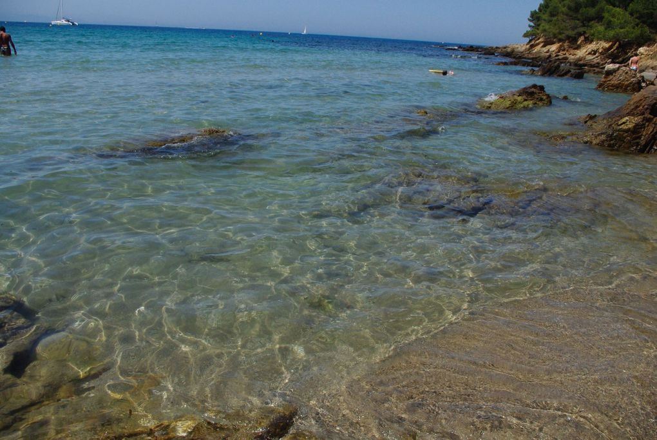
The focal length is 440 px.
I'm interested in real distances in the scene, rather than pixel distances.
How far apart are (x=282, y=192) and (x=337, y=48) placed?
6588 centimetres

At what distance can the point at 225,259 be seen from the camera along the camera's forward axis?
5.59 m

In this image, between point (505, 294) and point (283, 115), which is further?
point (283, 115)

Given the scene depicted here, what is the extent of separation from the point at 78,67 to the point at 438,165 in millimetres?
20242

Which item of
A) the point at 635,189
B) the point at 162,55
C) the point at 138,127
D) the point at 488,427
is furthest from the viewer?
the point at 162,55

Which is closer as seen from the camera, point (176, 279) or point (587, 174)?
point (176, 279)

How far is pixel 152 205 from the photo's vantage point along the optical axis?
695 centimetres

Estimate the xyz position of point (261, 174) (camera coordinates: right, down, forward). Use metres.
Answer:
(-1.32, -0.91, 8.66)

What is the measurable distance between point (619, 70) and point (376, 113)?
2195cm

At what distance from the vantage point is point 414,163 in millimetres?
9750

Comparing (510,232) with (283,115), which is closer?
(510,232)

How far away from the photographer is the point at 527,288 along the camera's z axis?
5.21 metres

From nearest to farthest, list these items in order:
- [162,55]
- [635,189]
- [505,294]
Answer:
[505,294] → [635,189] → [162,55]

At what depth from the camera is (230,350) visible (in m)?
4.14

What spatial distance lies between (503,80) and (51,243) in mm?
33526

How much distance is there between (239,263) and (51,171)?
4831 millimetres

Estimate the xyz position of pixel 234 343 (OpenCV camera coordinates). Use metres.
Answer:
(-0.91, 1.19, 4.23)

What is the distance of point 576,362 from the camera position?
3.96 metres

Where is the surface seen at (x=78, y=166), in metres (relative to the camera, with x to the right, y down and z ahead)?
(-4.77, -1.02, 8.30)

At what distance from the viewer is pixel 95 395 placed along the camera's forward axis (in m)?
3.54

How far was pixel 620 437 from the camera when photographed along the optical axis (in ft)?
10.3

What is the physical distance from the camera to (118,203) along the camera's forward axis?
22.9ft

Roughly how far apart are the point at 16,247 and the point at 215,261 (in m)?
2.61
